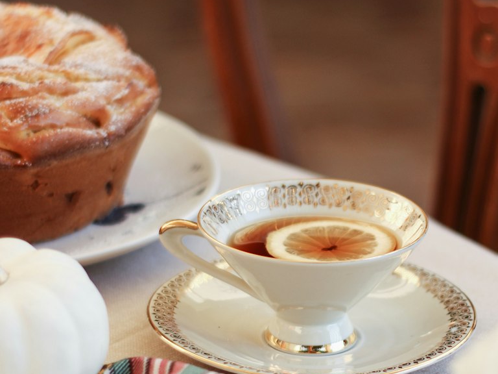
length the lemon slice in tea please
0.059 m
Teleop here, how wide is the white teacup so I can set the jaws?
0.108 m
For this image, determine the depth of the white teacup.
0.728 m
